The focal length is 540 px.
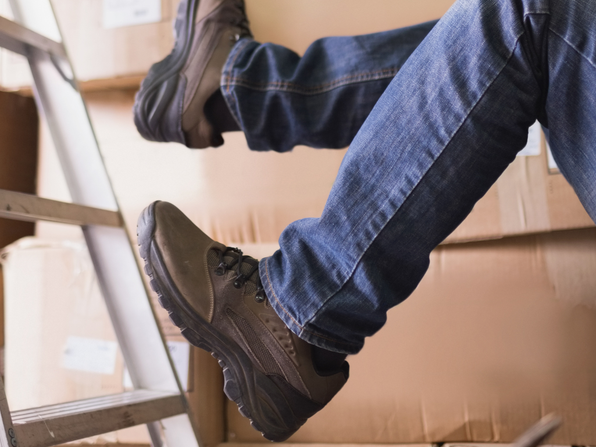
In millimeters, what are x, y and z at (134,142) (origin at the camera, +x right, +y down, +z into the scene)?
(-342, -169, 1125)

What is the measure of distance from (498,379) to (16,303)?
0.90 meters

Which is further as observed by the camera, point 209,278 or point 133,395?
point 133,395

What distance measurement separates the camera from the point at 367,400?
96cm

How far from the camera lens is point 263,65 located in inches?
28.0

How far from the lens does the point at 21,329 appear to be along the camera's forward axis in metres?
1.04

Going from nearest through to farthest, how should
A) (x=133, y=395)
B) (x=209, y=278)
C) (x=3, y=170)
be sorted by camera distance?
(x=209, y=278), (x=133, y=395), (x=3, y=170)

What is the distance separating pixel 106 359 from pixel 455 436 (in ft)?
2.10

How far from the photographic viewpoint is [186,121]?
75cm

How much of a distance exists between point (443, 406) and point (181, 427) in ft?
1.45

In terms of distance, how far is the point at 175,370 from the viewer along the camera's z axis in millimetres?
738

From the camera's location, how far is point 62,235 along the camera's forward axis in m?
1.11

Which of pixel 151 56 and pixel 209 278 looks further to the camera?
pixel 151 56

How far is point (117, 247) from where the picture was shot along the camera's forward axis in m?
0.77

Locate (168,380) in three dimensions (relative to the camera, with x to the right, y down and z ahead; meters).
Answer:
(-0.18, 0.22, 0.74)

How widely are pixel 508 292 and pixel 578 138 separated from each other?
477 mm

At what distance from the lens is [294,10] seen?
104cm

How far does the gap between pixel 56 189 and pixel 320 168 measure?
22.9 inches

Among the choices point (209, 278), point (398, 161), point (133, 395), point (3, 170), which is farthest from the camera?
point (3, 170)

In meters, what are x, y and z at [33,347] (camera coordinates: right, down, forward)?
(-0.50, 0.23, 1.02)

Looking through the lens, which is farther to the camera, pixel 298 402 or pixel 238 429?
pixel 238 429

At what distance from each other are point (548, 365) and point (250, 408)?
540mm

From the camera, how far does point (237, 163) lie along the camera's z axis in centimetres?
107
